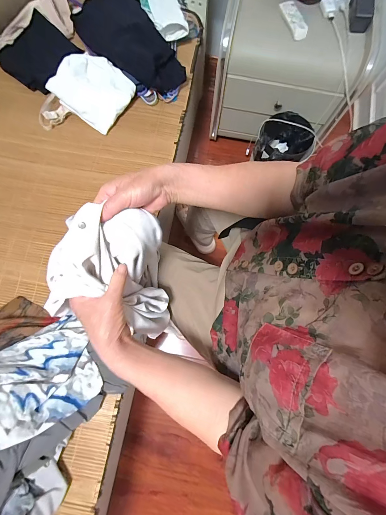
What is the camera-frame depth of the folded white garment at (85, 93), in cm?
71.7
